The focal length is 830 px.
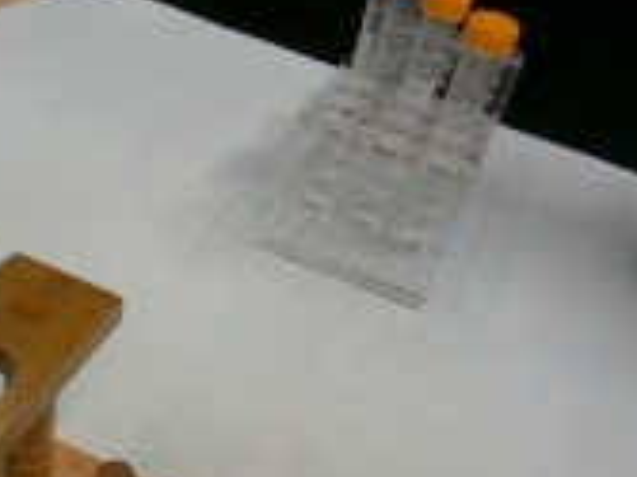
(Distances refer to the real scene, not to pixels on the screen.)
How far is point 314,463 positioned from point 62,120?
0.840 ft

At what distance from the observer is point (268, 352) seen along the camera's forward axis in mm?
341

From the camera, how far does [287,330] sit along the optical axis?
0.36 metres

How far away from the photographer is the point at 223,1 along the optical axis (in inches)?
45.30

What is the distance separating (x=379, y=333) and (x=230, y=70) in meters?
0.26

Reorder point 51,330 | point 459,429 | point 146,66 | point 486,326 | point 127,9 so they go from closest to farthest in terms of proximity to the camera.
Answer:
1. point 51,330
2. point 459,429
3. point 486,326
4. point 146,66
5. point 127,9

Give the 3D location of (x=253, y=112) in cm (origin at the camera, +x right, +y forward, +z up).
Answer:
(-4.1, 51.4, 7.7)

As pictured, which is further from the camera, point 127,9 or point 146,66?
point 127,9

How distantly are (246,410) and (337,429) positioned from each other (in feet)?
0.12

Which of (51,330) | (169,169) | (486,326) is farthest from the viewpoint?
(169,169)

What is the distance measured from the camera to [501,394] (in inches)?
14.00

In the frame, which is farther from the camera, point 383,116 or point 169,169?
point 169,169

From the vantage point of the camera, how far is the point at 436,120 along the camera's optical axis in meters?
0.39

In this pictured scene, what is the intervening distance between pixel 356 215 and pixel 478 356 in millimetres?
82

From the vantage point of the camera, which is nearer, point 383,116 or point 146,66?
point 383,116

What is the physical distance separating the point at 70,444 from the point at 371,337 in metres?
0.15

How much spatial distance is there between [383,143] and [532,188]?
176 millimetres

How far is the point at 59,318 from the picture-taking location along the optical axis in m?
0.20

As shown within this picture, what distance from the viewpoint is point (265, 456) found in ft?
0.97

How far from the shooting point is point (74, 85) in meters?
0.49

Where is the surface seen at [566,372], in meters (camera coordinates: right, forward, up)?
(0.107, 0.379, -0.059)

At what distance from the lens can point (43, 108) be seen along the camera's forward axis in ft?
1.50

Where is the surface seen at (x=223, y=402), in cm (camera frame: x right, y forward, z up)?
(-3.7, 31.2, -6.3)
